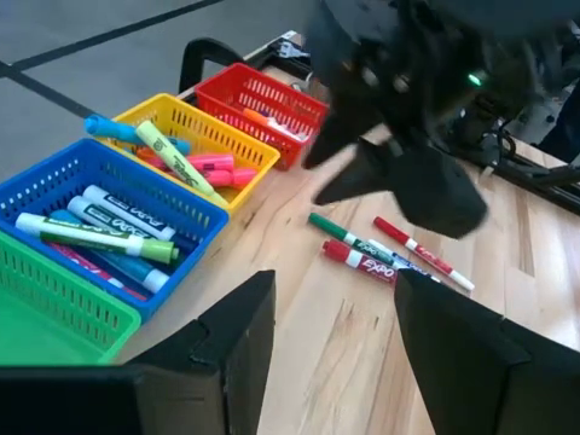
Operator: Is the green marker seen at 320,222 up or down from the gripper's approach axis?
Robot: Down.
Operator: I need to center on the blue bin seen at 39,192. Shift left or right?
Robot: Left.
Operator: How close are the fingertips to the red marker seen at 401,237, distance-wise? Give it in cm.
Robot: 37.1 cm.
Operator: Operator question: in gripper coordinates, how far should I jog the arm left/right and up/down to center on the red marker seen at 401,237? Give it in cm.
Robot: 10.5 cm right, 12.1 cm down.
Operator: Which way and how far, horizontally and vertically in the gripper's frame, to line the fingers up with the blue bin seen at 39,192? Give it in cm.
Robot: 22.8 cm left, 3.2 cm down.
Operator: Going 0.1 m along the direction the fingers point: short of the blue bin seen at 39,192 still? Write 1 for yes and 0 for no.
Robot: 1
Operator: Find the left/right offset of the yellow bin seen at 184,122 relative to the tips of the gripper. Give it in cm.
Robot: 14.6 cm left.
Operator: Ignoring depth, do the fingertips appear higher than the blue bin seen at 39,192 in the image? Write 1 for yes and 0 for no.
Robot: 0.
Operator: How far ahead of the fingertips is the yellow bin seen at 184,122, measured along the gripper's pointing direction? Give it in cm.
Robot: 35.5 cm.
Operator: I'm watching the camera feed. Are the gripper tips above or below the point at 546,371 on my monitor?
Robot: Above.
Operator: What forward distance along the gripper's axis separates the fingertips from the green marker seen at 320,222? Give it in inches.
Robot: 12.5 in.
